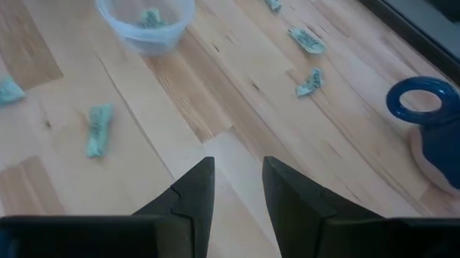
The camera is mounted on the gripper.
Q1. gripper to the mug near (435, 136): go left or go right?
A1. Right.

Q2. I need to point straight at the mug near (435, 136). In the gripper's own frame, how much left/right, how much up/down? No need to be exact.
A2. Right by 24 centimetres, down by 6 centimetres.

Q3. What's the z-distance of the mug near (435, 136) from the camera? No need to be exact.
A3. 28 centimetres.

